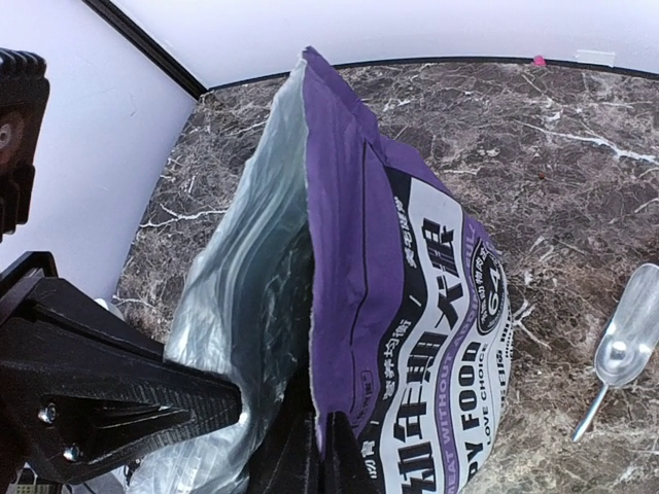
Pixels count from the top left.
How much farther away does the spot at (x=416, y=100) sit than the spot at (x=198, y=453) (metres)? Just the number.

0.366

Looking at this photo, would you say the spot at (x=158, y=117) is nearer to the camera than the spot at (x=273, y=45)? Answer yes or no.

no

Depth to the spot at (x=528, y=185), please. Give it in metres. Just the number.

0.360

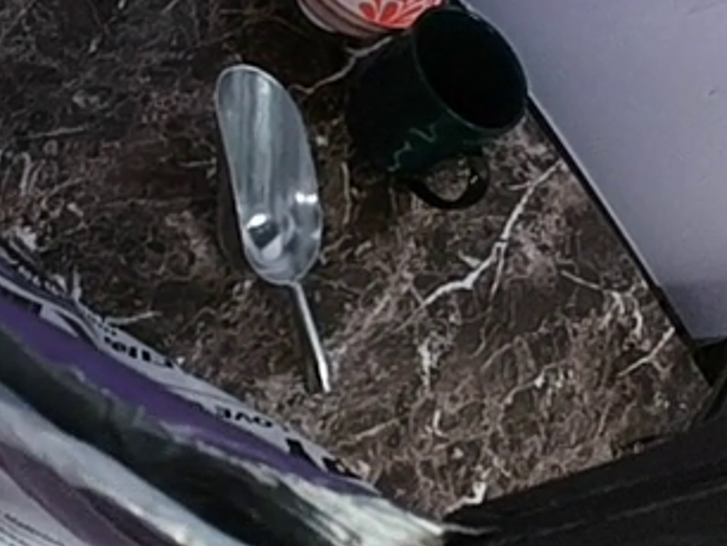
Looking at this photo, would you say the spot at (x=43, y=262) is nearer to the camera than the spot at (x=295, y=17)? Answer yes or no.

yes

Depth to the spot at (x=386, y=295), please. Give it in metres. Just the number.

0.498

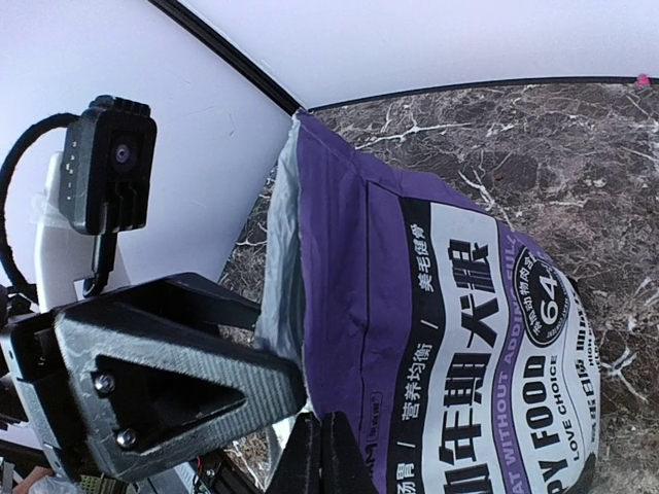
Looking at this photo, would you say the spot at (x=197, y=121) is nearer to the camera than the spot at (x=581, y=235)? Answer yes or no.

no

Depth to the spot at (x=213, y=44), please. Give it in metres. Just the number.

0.674

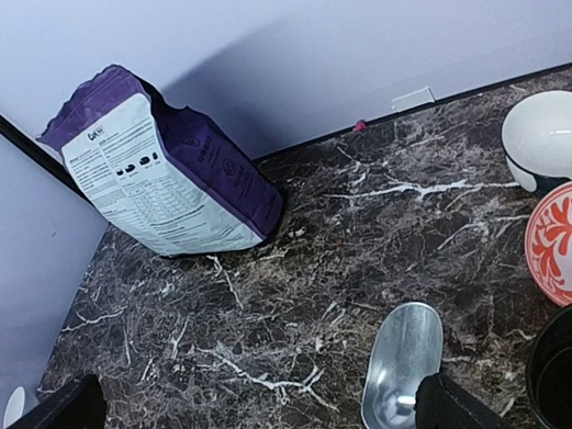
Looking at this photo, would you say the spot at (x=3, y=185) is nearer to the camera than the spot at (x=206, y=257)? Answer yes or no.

no

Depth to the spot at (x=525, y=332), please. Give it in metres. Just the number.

0.266

